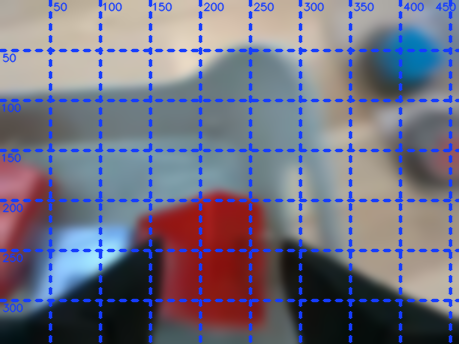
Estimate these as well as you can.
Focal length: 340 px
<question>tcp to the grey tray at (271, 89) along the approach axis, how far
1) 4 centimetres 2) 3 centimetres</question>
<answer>1</answer>
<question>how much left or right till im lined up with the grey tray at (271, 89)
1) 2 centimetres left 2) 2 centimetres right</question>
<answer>2</answer>
